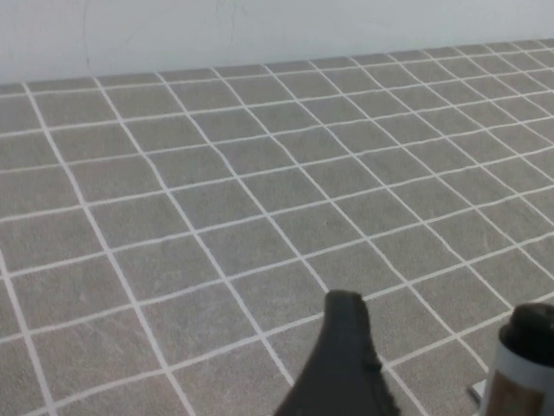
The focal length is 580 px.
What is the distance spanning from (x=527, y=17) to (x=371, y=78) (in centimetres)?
24.6

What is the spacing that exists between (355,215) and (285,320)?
0.101m

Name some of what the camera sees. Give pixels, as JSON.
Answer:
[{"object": "black cap", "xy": [543, 334]}]

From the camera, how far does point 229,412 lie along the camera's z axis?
24.3 centimetres

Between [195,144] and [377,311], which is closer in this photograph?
[377,311]

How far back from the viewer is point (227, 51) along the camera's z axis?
47.5cm

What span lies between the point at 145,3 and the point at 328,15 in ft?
0.540

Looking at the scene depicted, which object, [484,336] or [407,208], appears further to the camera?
[407,208]

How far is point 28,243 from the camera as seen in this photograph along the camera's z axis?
0.967ft

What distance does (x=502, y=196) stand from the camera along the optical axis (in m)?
0.410

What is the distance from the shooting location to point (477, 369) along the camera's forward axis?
11.27 inches

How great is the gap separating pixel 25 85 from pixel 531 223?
0.356m

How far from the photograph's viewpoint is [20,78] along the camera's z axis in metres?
0.405

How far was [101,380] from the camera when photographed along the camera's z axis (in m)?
0.243

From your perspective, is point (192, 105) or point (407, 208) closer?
point (407, 208)

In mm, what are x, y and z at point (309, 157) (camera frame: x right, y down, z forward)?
(23, -35, 404)

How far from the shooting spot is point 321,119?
445 millimetres

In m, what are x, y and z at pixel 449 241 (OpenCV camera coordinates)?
(0.107, 0.021, 0.360)
